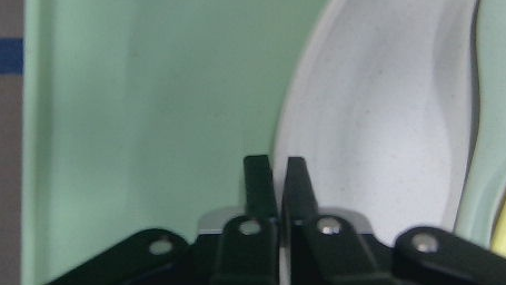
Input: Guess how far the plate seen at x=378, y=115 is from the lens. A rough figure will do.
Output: About 16 cm.
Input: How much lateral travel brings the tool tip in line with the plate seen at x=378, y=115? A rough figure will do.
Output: Right by 3 cm.
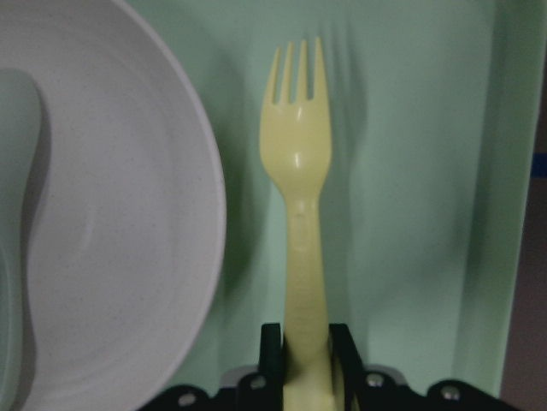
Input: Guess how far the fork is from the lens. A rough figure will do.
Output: About 15 cm.
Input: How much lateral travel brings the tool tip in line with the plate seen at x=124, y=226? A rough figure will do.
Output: Left by 8 cm.
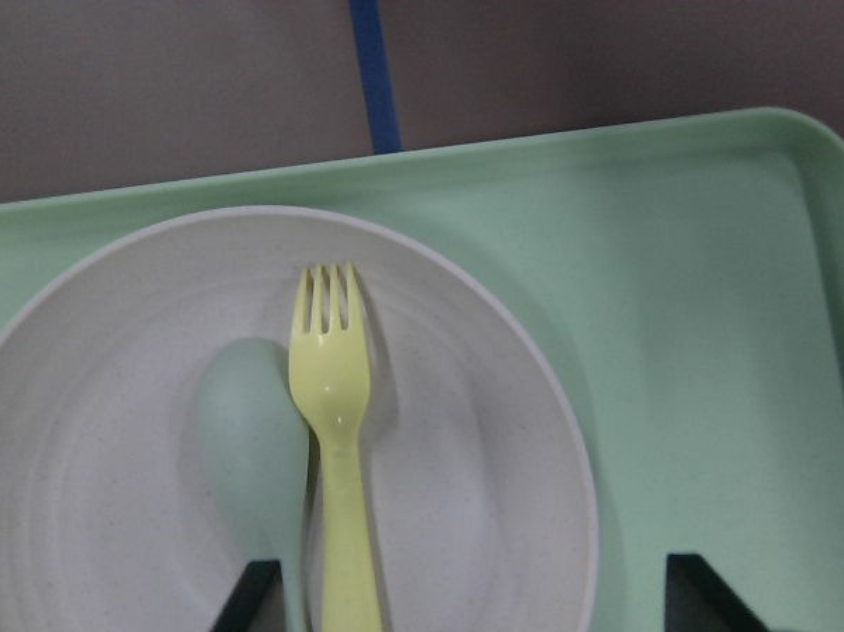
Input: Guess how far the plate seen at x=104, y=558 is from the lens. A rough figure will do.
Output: About 21 cm.
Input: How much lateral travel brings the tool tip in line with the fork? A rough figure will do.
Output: Left by 4 cm.
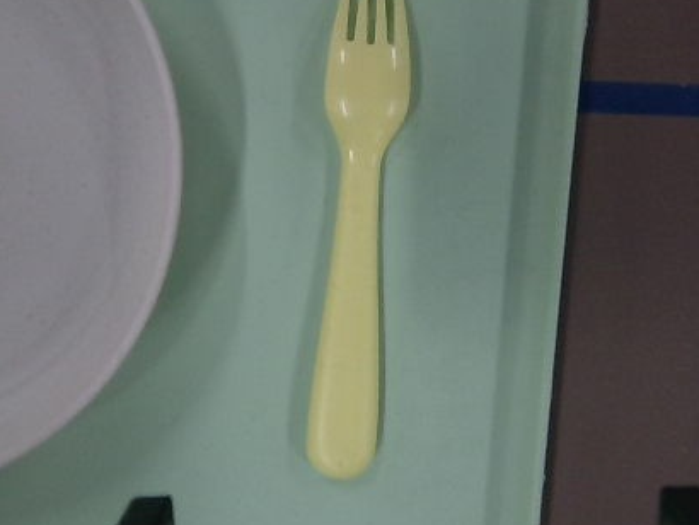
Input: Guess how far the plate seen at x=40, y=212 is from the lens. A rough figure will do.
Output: About 25 cm.
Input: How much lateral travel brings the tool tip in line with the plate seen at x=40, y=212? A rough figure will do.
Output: Left by 11 cm.
